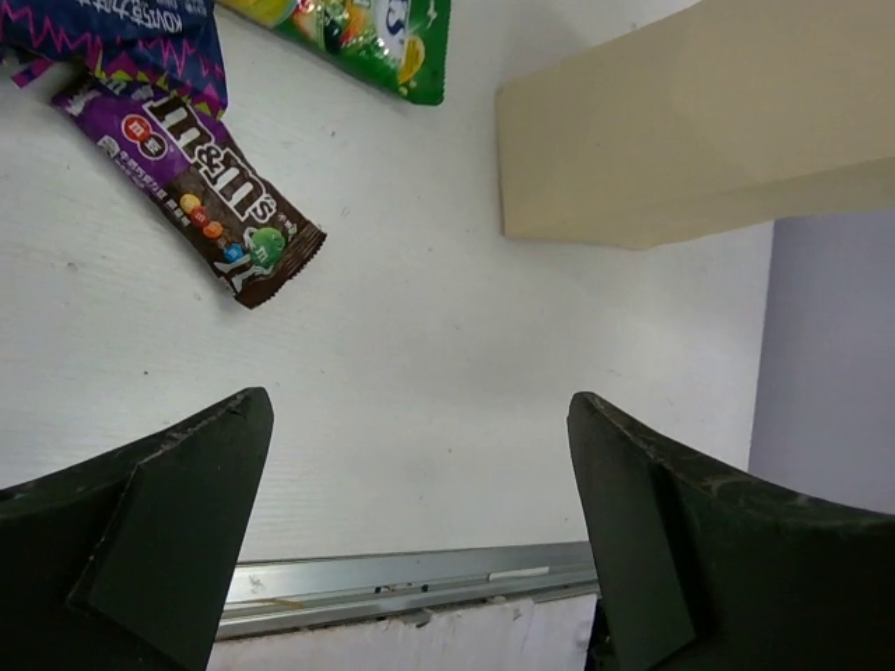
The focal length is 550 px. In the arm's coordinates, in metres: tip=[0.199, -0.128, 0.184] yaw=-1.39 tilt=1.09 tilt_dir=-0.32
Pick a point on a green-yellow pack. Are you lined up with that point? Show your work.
Green-yellow pack: pixel (389, 42)
Spot straight below the gripper: (201, 374)
Offset right in the image ≈ 0.090 m
Offset up in the image ≈ 0.186 m
Image right, in the arm's axes = (cos(yaw), sin(yaw)) = (cos(-1.39), sin(-1.39)) = (0.180, -0.984)
Image up, in the arm's axes = (-sin(yaw), cos(yaw)) = (0.984, 0.180)
Move = offset right * image right + offset up * image up = 0.090 * (0.180, -0.984) + 0.186 * (0.984, 0.180) = (0.199, -0.055) m
Target = tip + move = (0.199, -0.128) + (0.199, -0.055) = (0.398, -0.183) m
Length of the move = sqrt(0.199^2 + (-0.055)^2) = 0.206 m
Lined up (within 0.02 m)? 0.206 >= 0.02, so no
